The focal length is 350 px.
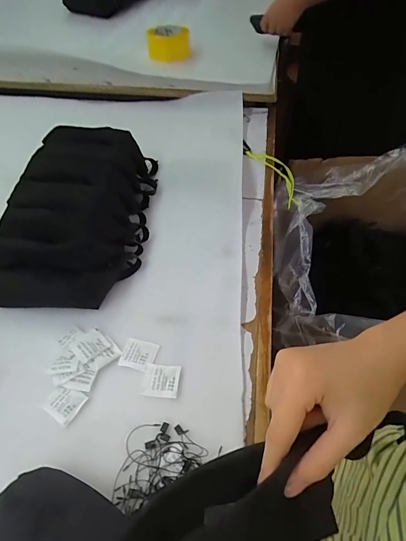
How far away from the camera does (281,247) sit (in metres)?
0.798

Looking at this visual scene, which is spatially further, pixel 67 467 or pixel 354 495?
pixel 67 467

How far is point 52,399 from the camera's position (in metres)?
0.414

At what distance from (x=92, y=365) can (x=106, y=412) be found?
0.062m

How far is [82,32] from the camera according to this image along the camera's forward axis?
110.3cm

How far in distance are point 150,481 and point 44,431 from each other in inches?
5.32

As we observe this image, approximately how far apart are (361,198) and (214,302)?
0.700 meters

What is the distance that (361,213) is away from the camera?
1.064 metres

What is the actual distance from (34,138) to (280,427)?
90.3cm

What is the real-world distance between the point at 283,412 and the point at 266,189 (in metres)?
0.499

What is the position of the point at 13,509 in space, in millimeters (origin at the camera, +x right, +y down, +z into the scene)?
(-168, 212, 310)

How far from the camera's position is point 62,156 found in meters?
0.577

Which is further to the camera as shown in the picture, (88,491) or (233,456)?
(88,491)

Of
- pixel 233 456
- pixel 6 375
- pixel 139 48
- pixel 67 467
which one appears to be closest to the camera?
pixel 233 456

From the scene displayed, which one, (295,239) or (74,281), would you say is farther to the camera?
(295,239)

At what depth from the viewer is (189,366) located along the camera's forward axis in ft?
1.446

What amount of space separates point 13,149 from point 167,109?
396 mm

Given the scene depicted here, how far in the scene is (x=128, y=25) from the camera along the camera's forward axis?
110.8cm

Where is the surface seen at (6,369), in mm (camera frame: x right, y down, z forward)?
(-246, 125, 438)

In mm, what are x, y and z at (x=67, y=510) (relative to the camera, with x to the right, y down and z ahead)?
(-119, 212, 308)

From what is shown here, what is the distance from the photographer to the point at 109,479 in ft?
1.192

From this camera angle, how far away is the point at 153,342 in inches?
18.07

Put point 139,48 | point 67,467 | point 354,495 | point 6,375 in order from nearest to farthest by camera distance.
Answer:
1. point 354,495
2. point 67,467
3. point 6,375
4. point 139,48
